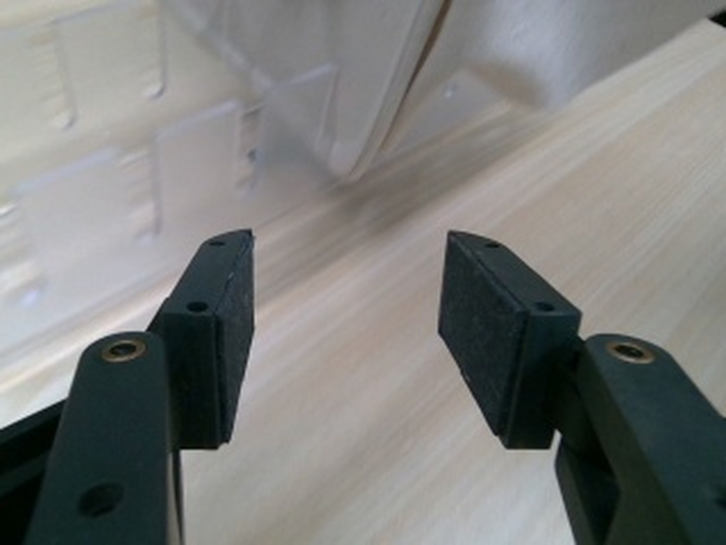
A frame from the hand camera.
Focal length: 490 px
What depth would a depth sensor at the camera report for point (257, 484), in cm?
=> About 15.0 centimeters.
which is deeper point (110, 223) or point (638, 187)
=> That would be point (638, 187).
Is point (228, 144) nearer to the camera than point (611, 353), or the other way round?
=> Point (611, 353) is the nearer one.
So how far away from us is point (234, 409) in this picture, in cm?
=> It's about 8.9 centimeters away.
Say the depth of point (123, 380). Measure in cm.
=> 6.4 centimeters or so.
